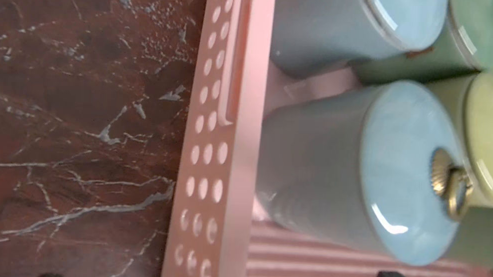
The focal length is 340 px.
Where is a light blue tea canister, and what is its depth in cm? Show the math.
Position in the image: (363, 181)
Edges: (342, 244), (387, 85)
Size in the image = sqrt((387 - 342)^2 + (244 - 85)^2) = 165 px
True size: about 7.5 cm
Depth = focal length * true size / size in the image = 340 * 7.5 / 165 = 15.5 cm
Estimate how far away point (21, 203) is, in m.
0.15
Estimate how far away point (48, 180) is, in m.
0.16
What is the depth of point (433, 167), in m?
0.15
